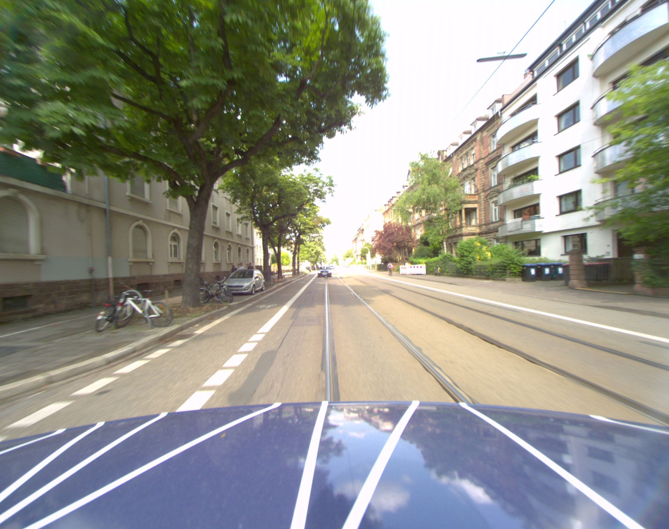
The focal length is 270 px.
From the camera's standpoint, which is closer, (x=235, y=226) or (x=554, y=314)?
(x=554, y=314)

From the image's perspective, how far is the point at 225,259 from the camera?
931 inches

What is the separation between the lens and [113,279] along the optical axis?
11022 millimetres

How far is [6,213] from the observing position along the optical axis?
743 centimetres

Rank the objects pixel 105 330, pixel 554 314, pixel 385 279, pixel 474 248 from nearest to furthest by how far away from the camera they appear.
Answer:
pixel 105 330 < pixel 554 314 < pixel 474 248 < pixel 385 279

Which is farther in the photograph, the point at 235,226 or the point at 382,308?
the point at 235,226

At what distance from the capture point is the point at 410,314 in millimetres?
8261

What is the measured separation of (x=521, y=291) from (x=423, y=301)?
603cm

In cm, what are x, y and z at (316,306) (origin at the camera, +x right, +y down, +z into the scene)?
(-73, 169, 1070)

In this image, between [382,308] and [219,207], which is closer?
[382,308]

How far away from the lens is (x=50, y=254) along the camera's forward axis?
850 centimetres

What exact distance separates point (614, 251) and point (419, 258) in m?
18.4

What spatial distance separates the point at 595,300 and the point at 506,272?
24.3 feet

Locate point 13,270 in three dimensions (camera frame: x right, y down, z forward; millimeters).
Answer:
(-9306, 187, 7424)

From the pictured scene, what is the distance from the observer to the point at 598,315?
25.8ft

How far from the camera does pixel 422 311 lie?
8.83m

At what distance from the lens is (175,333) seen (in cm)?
676

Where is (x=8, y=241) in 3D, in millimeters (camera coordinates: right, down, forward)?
(-9424, -659, 7414)

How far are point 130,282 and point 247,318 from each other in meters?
7.23

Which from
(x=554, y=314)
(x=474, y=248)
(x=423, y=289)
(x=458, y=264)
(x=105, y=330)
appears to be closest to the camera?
(x=105, y=330)

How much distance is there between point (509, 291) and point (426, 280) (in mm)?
9299

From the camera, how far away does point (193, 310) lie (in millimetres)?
9226

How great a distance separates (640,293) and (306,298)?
499 inches
